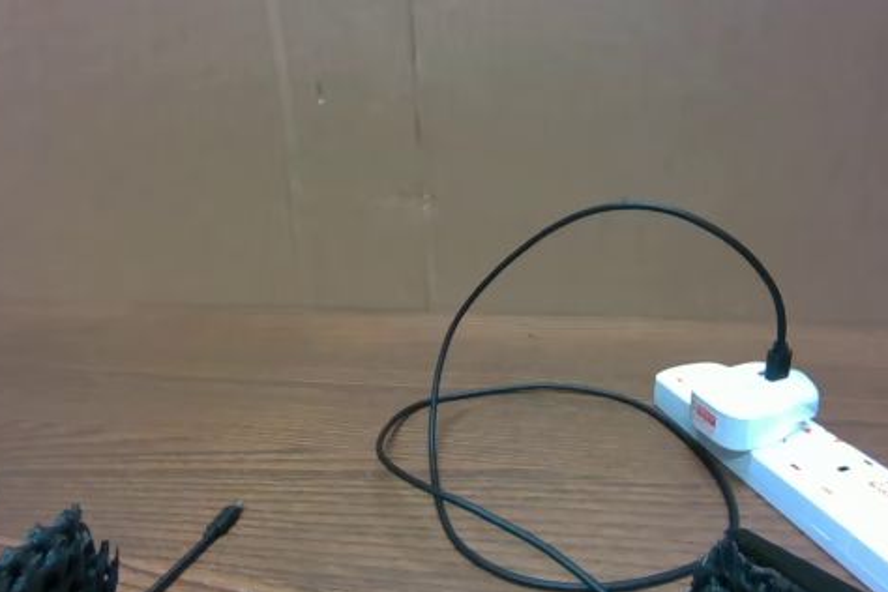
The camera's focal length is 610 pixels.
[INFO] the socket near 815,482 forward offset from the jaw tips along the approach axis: 201 mm
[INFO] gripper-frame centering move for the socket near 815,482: 220 mm right, then 143 mm down
